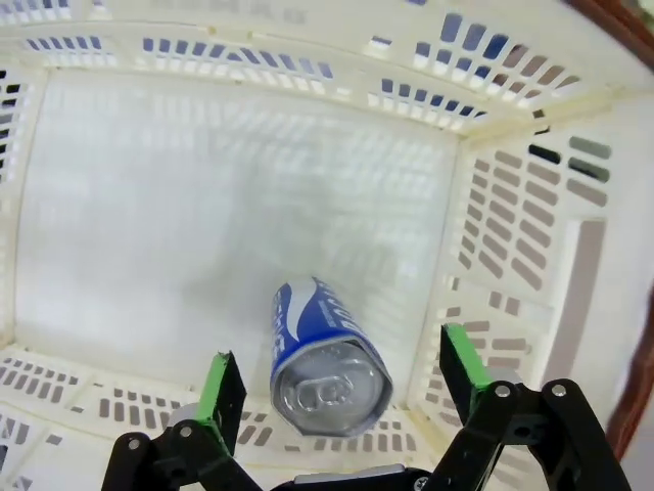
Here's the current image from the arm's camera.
> Taking the blue drink can near [326, 353] as the reference, how far behind it is the basket floor near [204, 205] in depth? Tell me briefly.
Estimated 0.11 metres.
> Estimate the distance from the camera to the surface at [593, 44]. Tell me briefly.
Its depth is about 0.10 metres.
> How far is the surface at [401, 15] from me, looking through this camera? Tell me briefly.
I'd say 0.13 metres.
> Who is nearer to the camera, the surface at [63, 201] or the surface at [525, 254]? Tell me briefly.
The surface at [525, 254] is closest.
> What's the straight distance from the surface at [401, 15] over to the surface at [21, 131]? Tell me briefly.
Somewhere around 0.29 metres.
> Roughly how far is the basket floor near [204, 205] from the blue drink can near [326, 353] in the actual scene? Tell me briefly.
Around 0.16 metres.
> Camera distance of the surface at [21, 131]? Tell me briefly.
Depth: 0.21 metres.
